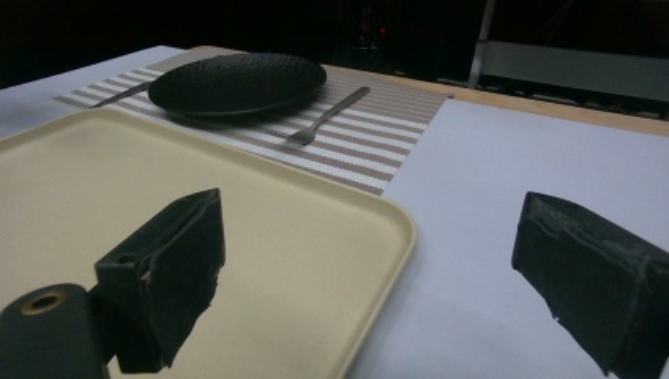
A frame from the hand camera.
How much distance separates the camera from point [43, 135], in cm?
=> I'd say 33.7 cm.
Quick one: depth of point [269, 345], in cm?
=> I'd estimate 16.8 cm.
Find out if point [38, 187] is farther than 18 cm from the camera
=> Yes.
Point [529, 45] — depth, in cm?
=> 144.1 cm from the camera.
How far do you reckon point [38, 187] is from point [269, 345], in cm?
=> It comes to 24.5 cm.
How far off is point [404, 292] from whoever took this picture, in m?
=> The camera is 0.194 m from point [404, 292].
